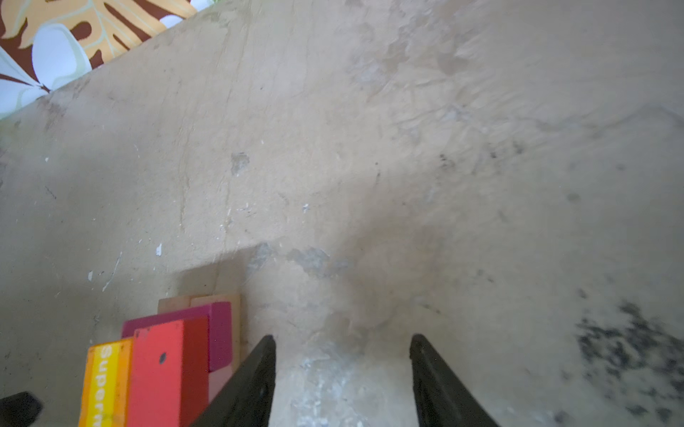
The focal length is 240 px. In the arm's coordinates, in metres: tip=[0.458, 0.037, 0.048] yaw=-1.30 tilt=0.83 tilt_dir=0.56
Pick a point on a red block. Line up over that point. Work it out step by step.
Red block: at (169, 372)
Spot straight below the gripper: (358, 336)
Offset right in the image ≈ -0.071 m
Offset up in the image ≈ -0.009 m
Image right, in the arm's axes = (cos(yaw), sin(yaw)) = (cos(-1.30), sin(-1.30)) = (0.267, -0.964)
Image up, in the arm's axes = (-sin(yaw), cos(yaw)) = (0.964, 0.267)
Move = offset right × image right + offset up × image up = -0.071 × (0.267, -0.964) + (-0.009) × (0.964, 0.267) = (-0.028, 0.066) m
Goal = tip + move = (0.458, 0.037) + (-0.028, 0.066) = (0.430, 0.103) m
Distance to move = √((-0.028)² + 0.066²) = 0.072 m
Lined up already (within 0.02 m)? 0.072 ≥ 0.02, so no
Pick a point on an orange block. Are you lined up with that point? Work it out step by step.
Orange block: at (108, 363)
Spot straight below the gripper: (358, 336)
Offset right in the image ≈ -0.109 m
Offset up in the image ≈ -0.008 m
Image right, in the arm's axes = (cos(yaw), sin(yaw)) = (cos(-1.30), sin(-1.30)) = (0.267, -0.964)
Image up, in the arm's axes = (-sin(yaw), cos(yaw)) = (0.964, 0.267)
Move = offset right × image right + offset up × image up = -0.109 × (0.267, -0.964) + (-0.008) × (0.964, 0.267) = (-0.037, 0.103) m
Goal = tip + move = (0.458, 0.037) + (-0.037, 0.103) = (0.421, 0.140) m
Distance to move = √((-0.037)² + 0.103²) = 0.109 m
Lined up (within 0.02 m)? 0.109 ≥ 0.02, so no
